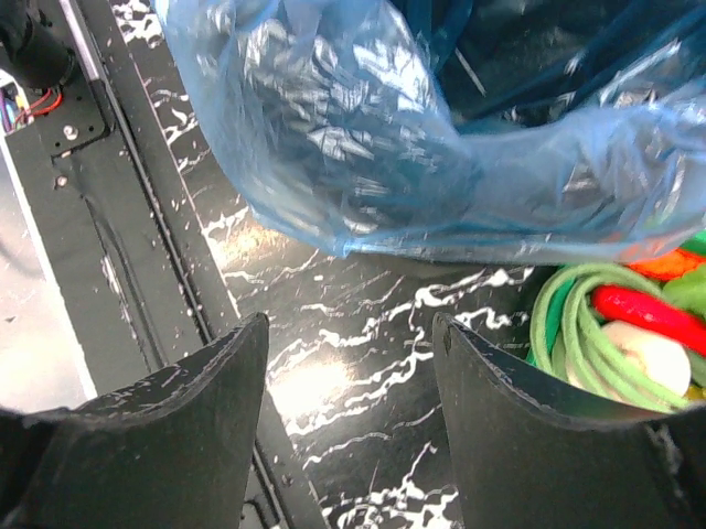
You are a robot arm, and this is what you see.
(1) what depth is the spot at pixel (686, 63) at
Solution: 0.200 meters
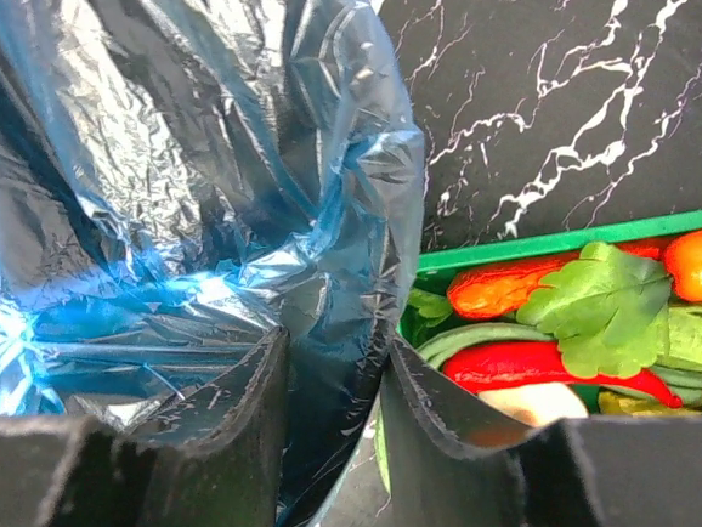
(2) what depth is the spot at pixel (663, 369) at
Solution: 0.330 meters
